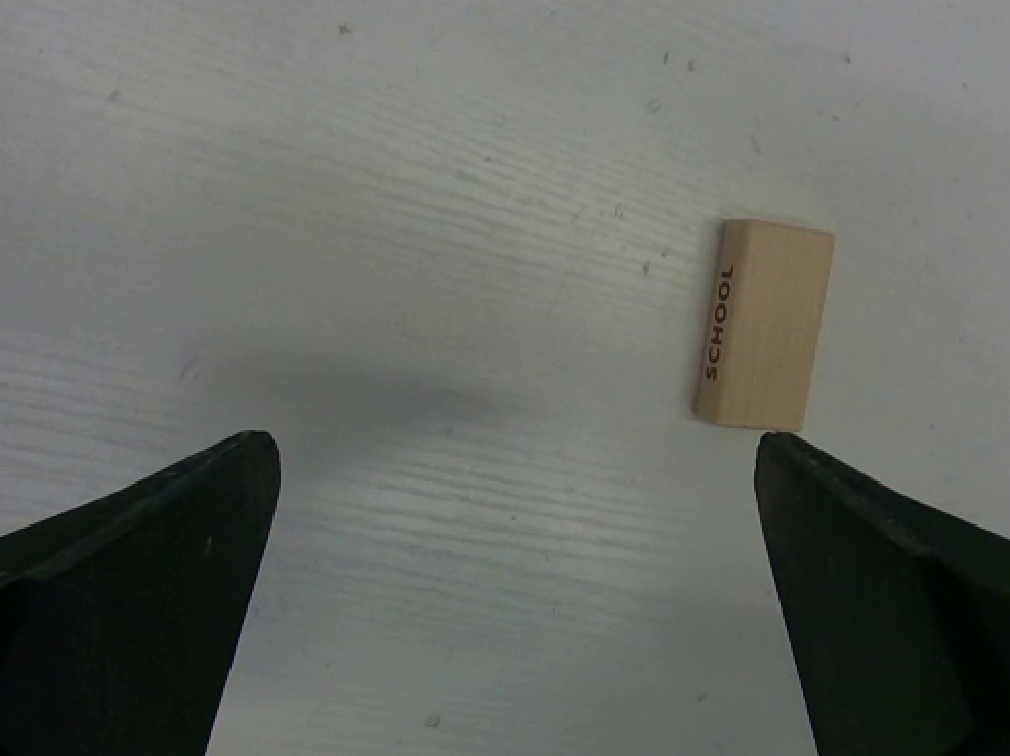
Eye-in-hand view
**Question:** What's the end-to-end length of the tan block?
**Answer:** 0.059 m

**Question:** Measure the width of the tan block from the image.
**Answer:** 0.032 m

